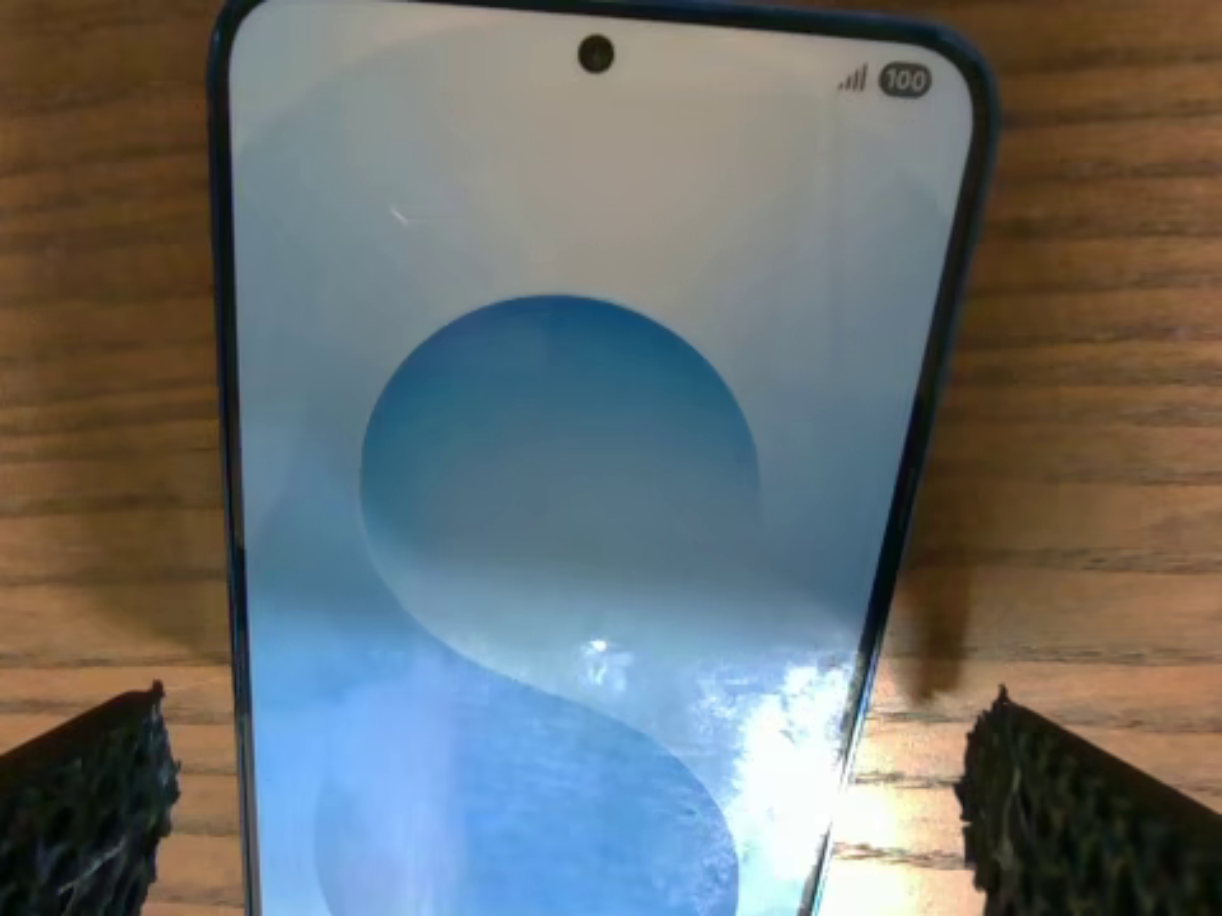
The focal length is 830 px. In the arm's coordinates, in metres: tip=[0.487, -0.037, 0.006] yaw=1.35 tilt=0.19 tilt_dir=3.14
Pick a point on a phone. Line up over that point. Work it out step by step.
Phone: pixel (596, 217)
Going straight down, the gripper lands at: (570, 730)
Offset right in the picture: about 0.003 m
Offset up in the picture: about 0.059 m
Picture right, in the arm's axes = (cos(yaw), sin(yaw)) = (cos(1.35), sin(1.35)) = (0.219, 0.976)
Picture up, in the arm's axes = (-sin(yaw), cos(yaw)) = (-0.976, 0.219)
Move = offset right * picture right + offset up * picture up = 0.003 * (0.219, 0.976) + 0.059 * (-0.976, 0.219) = (-0.057, 0.016) m
Target = tip + move = (0.487, -0.037) + (-0.057, 0.016) = (0.430, -0.021) m
Distance to move = sqrt((-0.057)^2 + 0.016^2) = 0.059 m
Lined up to begin with (within 0.02 m)? 0.059 >= 0.02, so no
